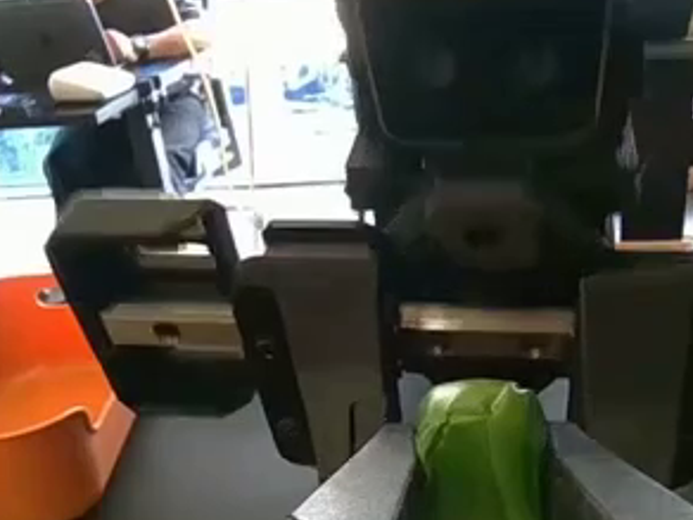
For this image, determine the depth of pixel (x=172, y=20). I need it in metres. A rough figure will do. 2.44 metres
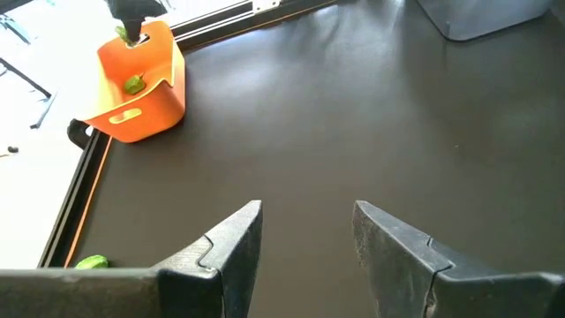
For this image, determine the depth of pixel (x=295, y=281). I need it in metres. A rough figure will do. 0.27 metres
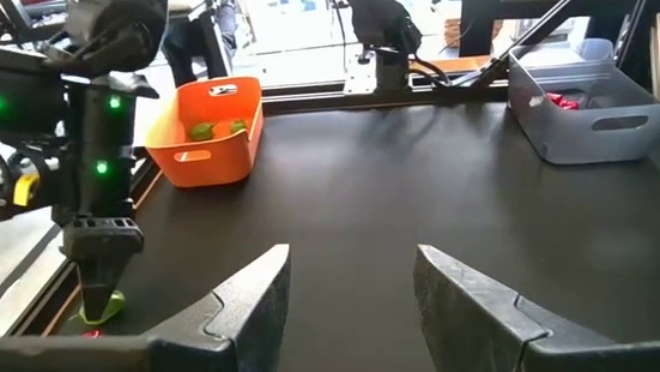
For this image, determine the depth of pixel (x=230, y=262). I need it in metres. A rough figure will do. 0.42 metres
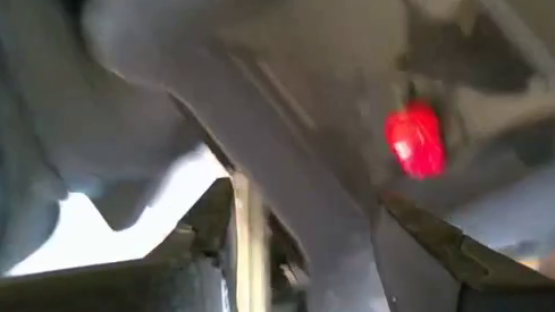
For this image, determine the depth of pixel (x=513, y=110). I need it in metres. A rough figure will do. 0.17 metres
